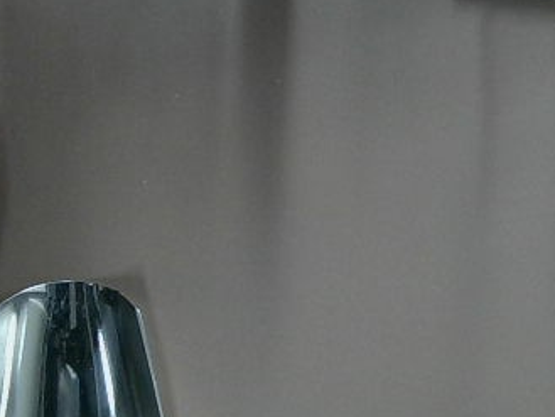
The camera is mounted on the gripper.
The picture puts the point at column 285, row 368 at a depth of 387 millimetres.
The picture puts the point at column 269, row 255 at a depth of 388 millimetres.
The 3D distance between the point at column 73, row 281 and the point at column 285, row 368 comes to 113 millimetres.
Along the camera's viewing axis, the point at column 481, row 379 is 397 millimetres out.
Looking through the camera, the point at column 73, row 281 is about 372 millimetres away.
